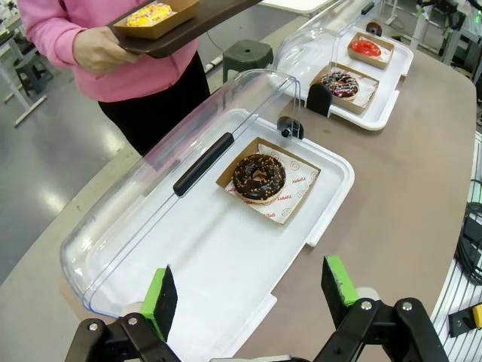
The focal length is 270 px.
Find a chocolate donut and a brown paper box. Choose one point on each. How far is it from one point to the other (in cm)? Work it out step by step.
Chocolate donut: at (260, 175), depth ≈ 48.2 cm
Brown paper box: at (364, 58), depth ≈ 65.9 cm
Gap across the image ≈ 46.4 cm
Depth gap = 65.9 − 48.2 = 17.7 cm
Total distance = √(gap across the image² + depth gap²) = √(46.4² + 17.7²) = 49.7 cm
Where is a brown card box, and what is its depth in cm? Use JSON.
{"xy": [223, 180], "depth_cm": 48.3}
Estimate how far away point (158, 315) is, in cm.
10.4
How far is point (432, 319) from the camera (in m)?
0.455
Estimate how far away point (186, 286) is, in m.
0.415
